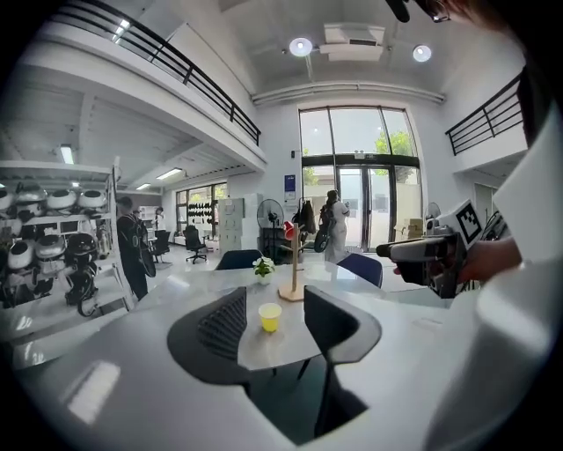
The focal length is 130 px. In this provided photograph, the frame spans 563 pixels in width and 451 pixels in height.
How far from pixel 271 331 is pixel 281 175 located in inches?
144.76

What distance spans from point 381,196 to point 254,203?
3.569 metres

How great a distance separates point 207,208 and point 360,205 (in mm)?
5337

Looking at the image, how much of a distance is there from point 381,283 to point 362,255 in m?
0.251

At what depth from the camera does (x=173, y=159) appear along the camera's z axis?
251.8cm

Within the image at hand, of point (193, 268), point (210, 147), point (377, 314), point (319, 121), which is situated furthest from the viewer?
point (319, 121)

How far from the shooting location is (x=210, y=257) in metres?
3.869

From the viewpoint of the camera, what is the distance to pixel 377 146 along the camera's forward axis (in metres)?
3.002

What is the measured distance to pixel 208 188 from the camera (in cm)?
482.4

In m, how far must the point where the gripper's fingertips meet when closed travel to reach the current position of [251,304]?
0.519

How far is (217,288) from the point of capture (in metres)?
0.622

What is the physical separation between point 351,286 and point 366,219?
3442 mm

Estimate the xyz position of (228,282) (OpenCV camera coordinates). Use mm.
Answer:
(-281, 338, 690)

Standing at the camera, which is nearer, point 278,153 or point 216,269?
point 216,269

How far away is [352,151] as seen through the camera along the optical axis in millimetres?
3246

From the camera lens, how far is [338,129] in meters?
3.308

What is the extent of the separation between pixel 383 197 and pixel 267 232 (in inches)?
134.38

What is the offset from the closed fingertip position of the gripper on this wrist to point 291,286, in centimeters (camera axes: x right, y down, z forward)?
(6.2, 27.3, 52.6)

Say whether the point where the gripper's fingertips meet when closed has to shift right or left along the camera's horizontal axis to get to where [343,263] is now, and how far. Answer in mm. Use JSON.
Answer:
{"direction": "right", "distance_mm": 496}

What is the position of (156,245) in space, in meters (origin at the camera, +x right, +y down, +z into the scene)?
(-3.157, 0.585, 2.702)

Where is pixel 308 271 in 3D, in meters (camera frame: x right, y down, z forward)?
(0.200, 0.322, 0.829)

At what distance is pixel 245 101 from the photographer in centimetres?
305.8

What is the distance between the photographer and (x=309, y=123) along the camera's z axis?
354.5 cm

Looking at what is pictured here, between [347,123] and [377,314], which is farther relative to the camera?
[347,123]

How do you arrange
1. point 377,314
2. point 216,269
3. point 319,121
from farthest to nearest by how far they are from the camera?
point 319,121, point 216,269, point 377,314

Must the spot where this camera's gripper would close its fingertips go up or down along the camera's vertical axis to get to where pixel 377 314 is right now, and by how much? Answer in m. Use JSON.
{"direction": "down", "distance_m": 0.296}

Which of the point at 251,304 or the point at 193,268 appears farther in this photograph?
the point at 193,268
